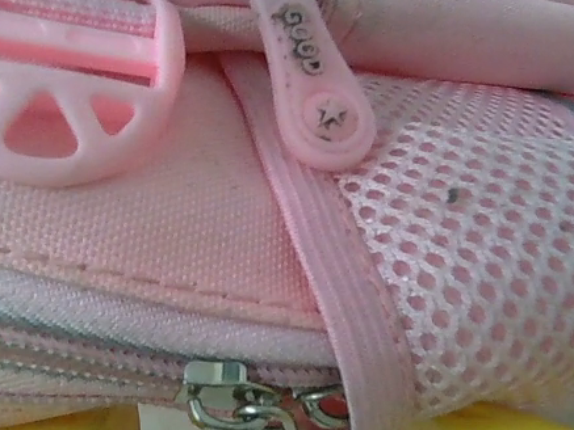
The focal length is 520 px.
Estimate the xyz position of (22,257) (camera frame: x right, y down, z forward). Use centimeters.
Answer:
(-3.2, 0.5, 6.0)

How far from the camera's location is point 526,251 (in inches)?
2.89

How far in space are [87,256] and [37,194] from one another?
0.034 ft

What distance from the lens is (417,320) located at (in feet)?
0.225

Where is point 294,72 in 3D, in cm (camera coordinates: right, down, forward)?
(0.1, -2.1, 7.7)

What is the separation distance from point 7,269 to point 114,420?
0.033 m

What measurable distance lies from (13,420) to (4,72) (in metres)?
0.045

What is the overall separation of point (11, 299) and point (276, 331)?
33mm

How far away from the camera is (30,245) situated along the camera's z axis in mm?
61

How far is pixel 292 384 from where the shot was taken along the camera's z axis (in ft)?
0.229

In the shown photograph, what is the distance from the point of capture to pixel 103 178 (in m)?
0.068

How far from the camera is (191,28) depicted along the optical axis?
0.270ft

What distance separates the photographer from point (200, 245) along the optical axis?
68 millimetres

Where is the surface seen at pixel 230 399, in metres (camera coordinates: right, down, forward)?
(-0.008, 0.025, 0.069)

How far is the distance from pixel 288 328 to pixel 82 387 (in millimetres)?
27

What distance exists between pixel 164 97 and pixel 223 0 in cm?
2.4

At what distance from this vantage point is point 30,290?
0.196 feet

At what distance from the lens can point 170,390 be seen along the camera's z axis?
0.219 feet
